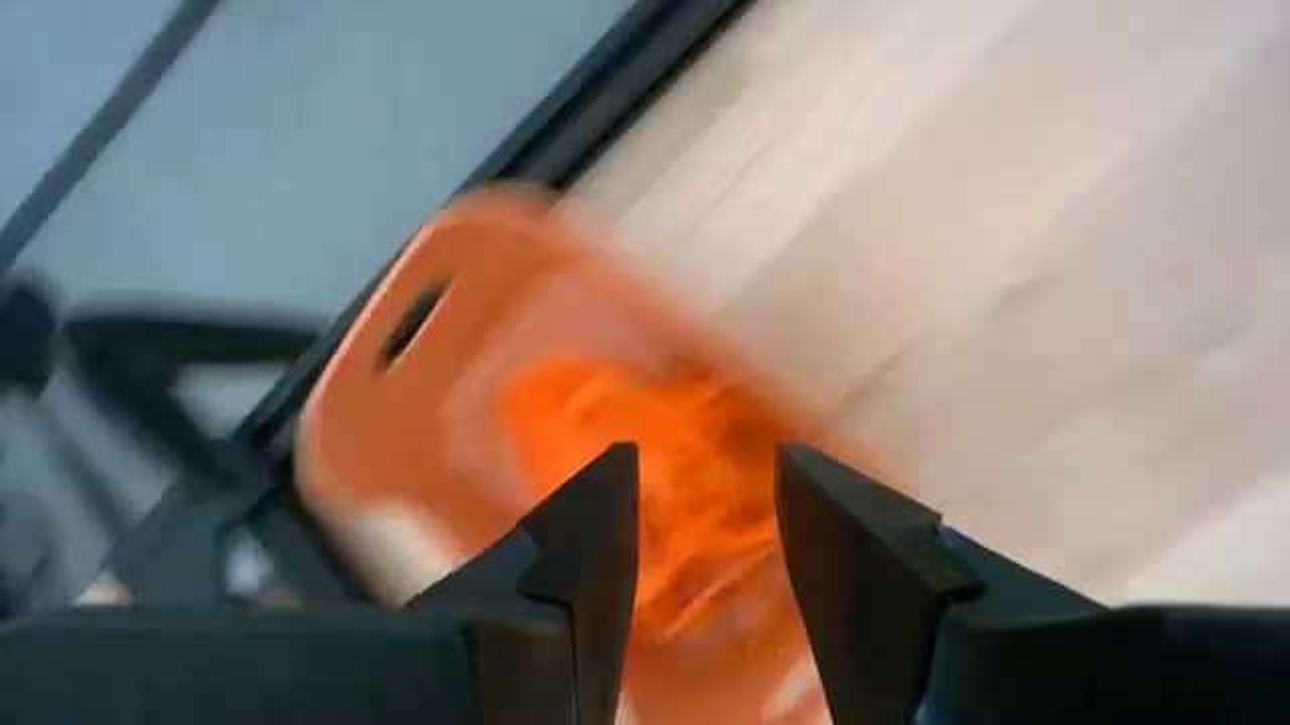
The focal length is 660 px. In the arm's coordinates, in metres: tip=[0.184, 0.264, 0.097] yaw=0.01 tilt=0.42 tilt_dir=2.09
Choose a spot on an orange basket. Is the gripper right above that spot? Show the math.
Orange basket: pixel (498, 295)
Spot straight below the gripper: (745, 442)
Gap right in the picture: about -0.079 m
Gap up in the picture: about 0.045 m
Picture right, in the arm's axes = (cos(yaw), sin(yaw)) = (cos(0.01), sin(0.01)) = (1.000, 0.010)
Picture up, in the arm's axes = (-sin(yaw), cos(yaw)) = (-0.010, 1.000)
Move = gap right * picture right + gap up * picture up = -0.079 * (1.000, 0.010) + 0.045 * (-0.010, 1.000) = (-0.079, 0.044) m
Target = tip + move = (0.184, 0.264) + (-0.079, 0.044) = (0.105, 0.308) m
Distance to move = sqrt((-0.079)^2 + 0.044^2) = 0.090 m
Lined up (within 0.02 m)? 0.090 >= 0.02, so no
